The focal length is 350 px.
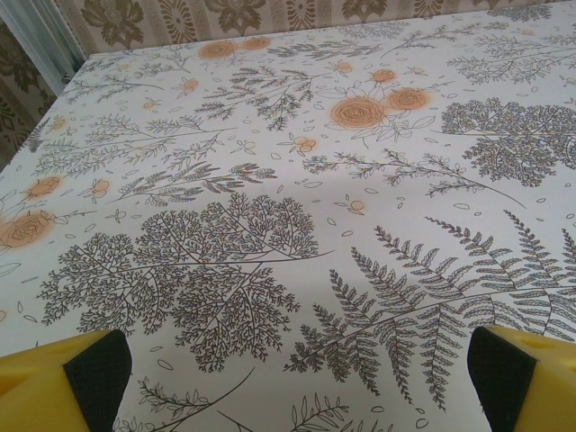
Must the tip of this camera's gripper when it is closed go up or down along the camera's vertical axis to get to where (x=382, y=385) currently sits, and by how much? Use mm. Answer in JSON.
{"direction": "down", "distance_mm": 36}

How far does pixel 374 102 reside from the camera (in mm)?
272

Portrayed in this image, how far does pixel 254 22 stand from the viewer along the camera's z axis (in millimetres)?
398

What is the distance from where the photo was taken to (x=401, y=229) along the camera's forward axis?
194 mm

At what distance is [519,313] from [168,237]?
7.35 inches

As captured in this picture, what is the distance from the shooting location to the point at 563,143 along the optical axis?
223 millimetres

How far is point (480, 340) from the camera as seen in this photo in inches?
3.45

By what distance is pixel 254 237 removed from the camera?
202 millimetres

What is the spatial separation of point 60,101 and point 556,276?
0.406m

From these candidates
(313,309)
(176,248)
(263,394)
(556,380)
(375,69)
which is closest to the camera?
(556,380)

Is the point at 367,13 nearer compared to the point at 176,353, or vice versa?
the point at 176,353

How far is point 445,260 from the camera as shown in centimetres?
17.9

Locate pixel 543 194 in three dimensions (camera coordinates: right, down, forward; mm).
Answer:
(144, -12, 198)

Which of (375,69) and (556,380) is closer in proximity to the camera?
(556,380)

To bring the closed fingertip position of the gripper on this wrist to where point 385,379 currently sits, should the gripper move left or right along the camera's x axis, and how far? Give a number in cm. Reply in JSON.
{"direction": "right", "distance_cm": 3.8}

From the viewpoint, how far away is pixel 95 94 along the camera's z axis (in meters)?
0.327

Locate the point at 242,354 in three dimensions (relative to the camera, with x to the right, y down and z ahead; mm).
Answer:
(-22, 63, 160)

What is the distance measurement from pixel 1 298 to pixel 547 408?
246 mm

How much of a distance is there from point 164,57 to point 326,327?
0.331 m

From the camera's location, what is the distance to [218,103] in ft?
0.969

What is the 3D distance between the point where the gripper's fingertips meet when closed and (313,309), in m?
0.077

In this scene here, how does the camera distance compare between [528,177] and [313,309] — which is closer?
[313,309]

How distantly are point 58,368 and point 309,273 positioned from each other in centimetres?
12.7

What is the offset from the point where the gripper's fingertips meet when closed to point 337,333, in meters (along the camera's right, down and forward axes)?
(0.019, 0.020, 0.068)

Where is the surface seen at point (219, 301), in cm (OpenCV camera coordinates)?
(-3.7, 4.3, 17.8)

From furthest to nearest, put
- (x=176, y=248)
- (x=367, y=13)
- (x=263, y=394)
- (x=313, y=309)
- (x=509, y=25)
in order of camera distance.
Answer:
1. (x=367, y=13)
2. (x=509, y=25)
3. (x=176, y=248)
4. (x=313, y=309)
5. (x=263, y=394)

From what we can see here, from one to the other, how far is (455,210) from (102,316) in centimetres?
20.0
